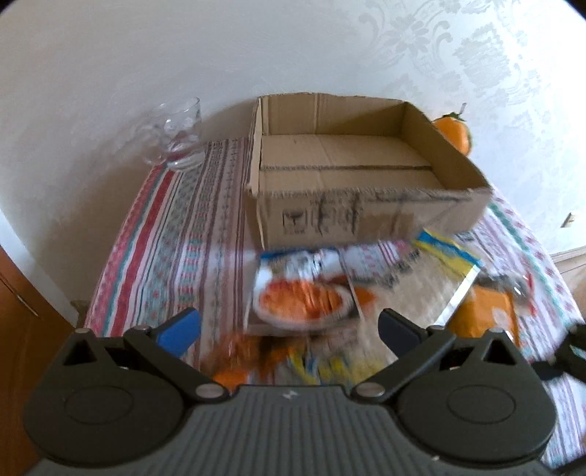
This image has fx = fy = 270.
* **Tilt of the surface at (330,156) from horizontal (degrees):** 3 degrees
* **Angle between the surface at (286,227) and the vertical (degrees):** 2 degrees
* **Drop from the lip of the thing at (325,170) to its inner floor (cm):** 5.8cm
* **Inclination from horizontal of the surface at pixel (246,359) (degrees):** 19 degrees
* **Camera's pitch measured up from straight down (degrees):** 44 degrees
